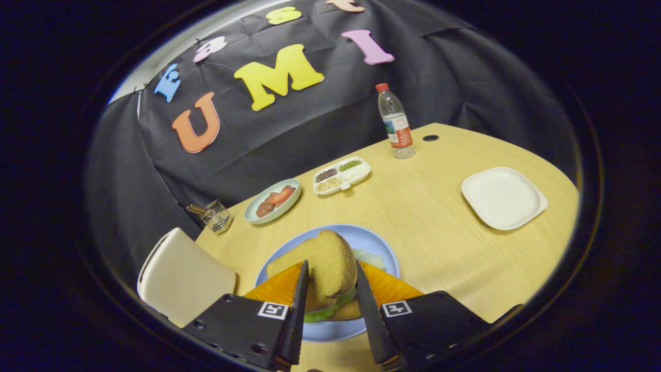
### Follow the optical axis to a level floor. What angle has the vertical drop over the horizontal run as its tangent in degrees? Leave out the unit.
26

